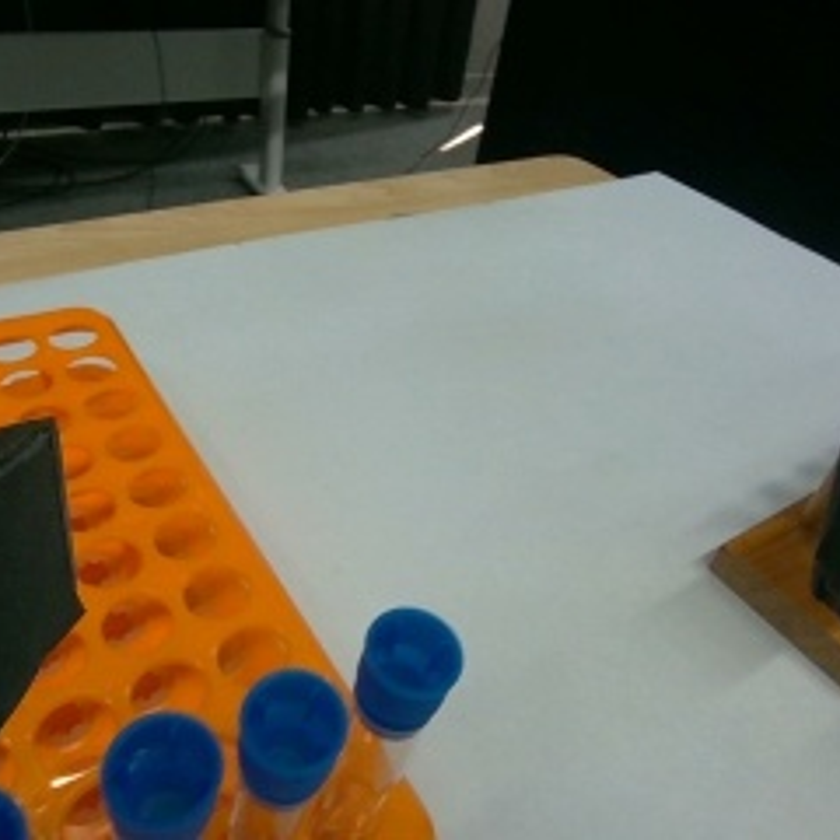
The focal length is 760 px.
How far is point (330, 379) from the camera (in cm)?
37.1
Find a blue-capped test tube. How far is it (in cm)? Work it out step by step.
Position in the image: (162, 761)
Edges: (103, 775), (222, 775)
Apparent size = 222 − 103 = 119 px
Physical size ≈ 1.6 cm
Depth = focal length × physical size / apparent size = 760 × 1.6 / 119 = 10.2 cm
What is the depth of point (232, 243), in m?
0.50
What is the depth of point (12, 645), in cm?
7.5
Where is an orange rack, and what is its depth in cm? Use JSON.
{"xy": [194, 624], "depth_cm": 20.1}
